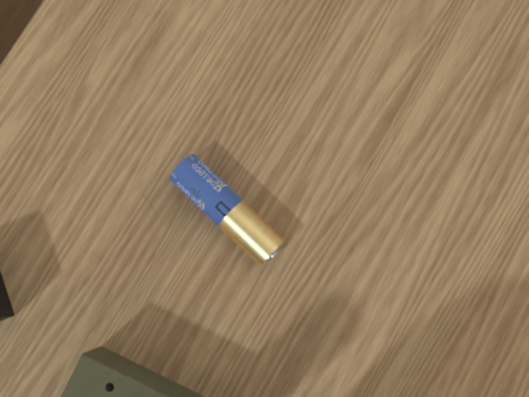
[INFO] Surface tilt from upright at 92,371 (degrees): 90 degrees
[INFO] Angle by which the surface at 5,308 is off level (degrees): 90 degrees
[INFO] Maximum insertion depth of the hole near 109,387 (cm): 0.7cm
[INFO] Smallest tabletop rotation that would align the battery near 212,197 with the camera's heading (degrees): 46 degrees
